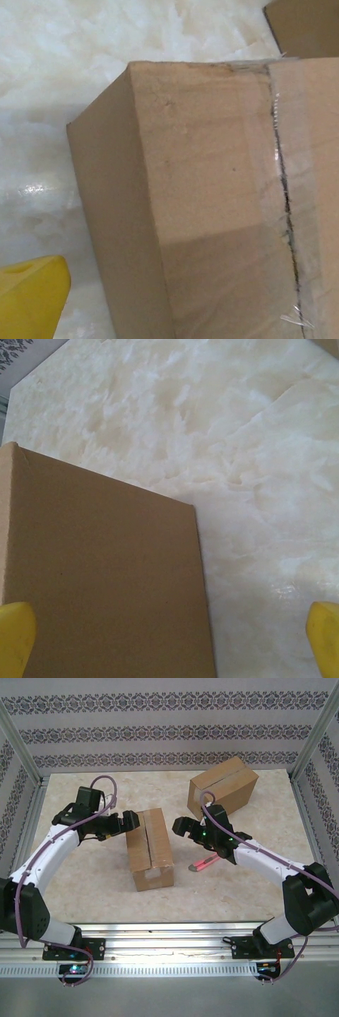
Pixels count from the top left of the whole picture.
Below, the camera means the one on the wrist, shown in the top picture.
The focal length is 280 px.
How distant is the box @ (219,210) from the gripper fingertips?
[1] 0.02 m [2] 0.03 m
[2]
